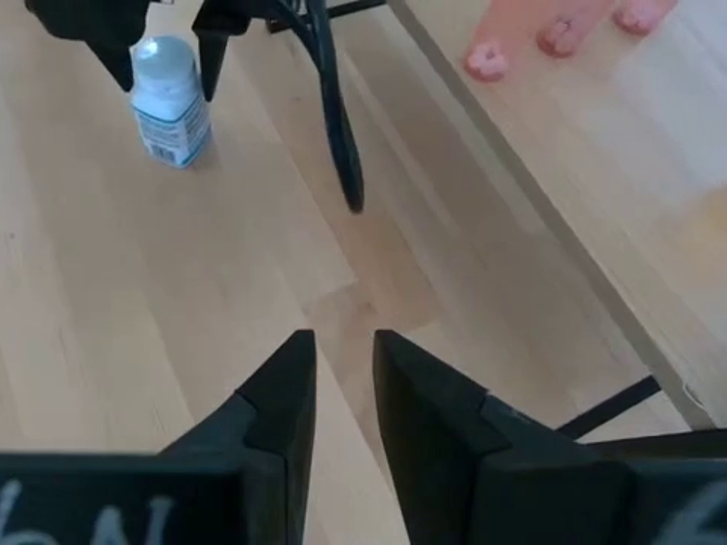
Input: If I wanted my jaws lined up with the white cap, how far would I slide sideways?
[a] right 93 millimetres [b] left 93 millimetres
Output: b
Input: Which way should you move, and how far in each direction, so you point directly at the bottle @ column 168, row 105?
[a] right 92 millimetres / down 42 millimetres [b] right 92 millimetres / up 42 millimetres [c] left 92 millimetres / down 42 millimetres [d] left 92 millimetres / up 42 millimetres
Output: d
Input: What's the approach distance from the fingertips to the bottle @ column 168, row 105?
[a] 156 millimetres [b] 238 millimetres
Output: b
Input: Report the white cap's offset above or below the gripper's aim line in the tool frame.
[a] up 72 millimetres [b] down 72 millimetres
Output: a
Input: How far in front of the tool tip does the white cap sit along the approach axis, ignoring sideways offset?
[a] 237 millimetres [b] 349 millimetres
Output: a
